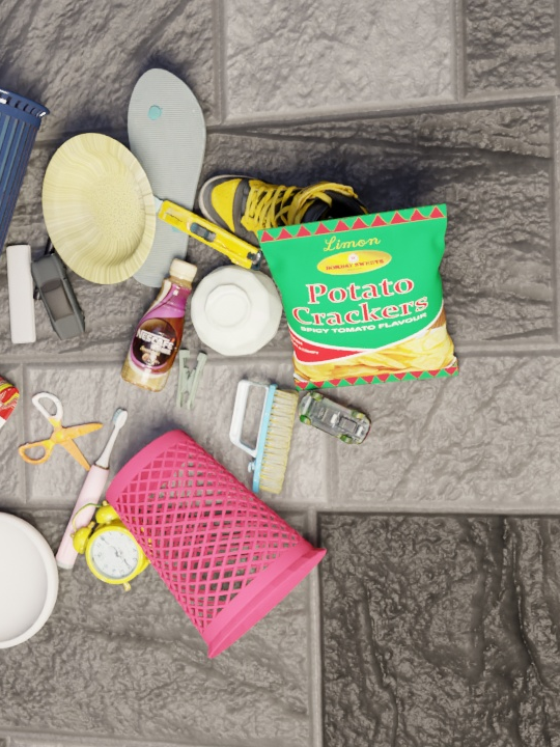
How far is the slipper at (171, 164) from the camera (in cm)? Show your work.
Edges: (148, 69), (159, 287)
Real span across the line of sight ~ 27.5 cm
Span in the image = sqrt((159 - 148)**2 + (287 - 69)**2) = 218 px
Focal length ~ 950 px
Distance from the camera = focal length * real span / span in the image = 950 * 27.5 / 218 = 119.8 cm
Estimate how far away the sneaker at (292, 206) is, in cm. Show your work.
Edges: (197, 198), (367, 211)
Real span across the line of sight ~ 20.2 cm
Span in the image = sqrt((367 - 197)**2 + (211 - 198)**2) = 170 px
Distance from the camera = focal length * real span / span in the image = 950 * 20.2 / 170 = 112.9 cm
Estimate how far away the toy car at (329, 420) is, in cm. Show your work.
Edges: (299, 401), (367, 434)
Real span across the line of sight ~ 9.3 cm
Span in the image = sqrt((367 - 299)**2 + (434 - 401)**2) = 76 px
Distance from the camera = focal length * real span / span in the image = 950 * 9.3 / 76 = 116.2 cm
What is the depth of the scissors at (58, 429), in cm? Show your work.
Edges: (18, 447), (90, 468)
Real span across the line of sight ~ 9.8 cm
Span in the image = sqrt((90 - 18)**2 + (468 - 447)**2) = 75 px
Distance from the camera = focal length * real span / span in the image = 950 * 9.8 / 75 = 124.1 cm
